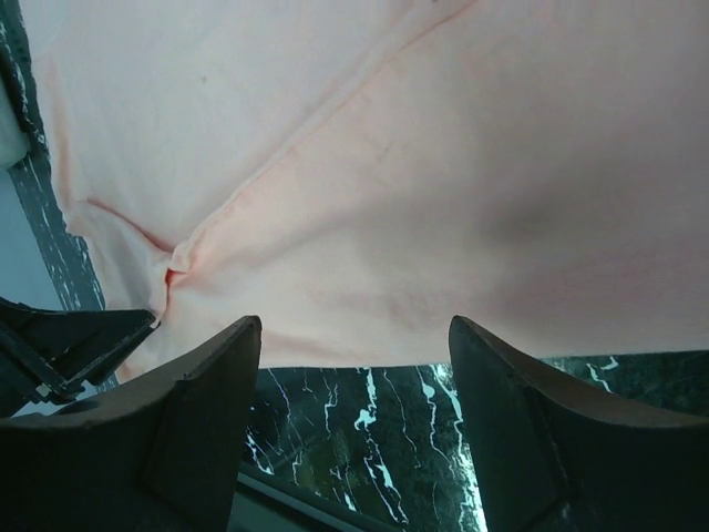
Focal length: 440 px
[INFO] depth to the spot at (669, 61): 0.11 meters
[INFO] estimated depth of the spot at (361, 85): 0.18 meters
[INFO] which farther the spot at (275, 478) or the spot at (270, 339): the spot at (275, 478)
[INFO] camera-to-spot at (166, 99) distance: 0.29 meters
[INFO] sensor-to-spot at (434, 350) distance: 0.20 meters
